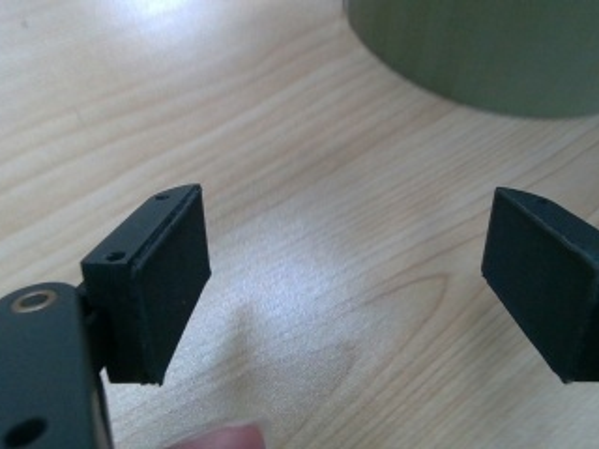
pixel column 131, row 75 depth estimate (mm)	182
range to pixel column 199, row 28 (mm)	196
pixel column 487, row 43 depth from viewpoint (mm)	140
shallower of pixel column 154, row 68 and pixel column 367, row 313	pixel column 367, row 313
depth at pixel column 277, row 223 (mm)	144
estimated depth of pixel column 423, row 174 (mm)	152
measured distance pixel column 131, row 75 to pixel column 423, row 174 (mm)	133
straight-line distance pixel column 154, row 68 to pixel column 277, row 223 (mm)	98
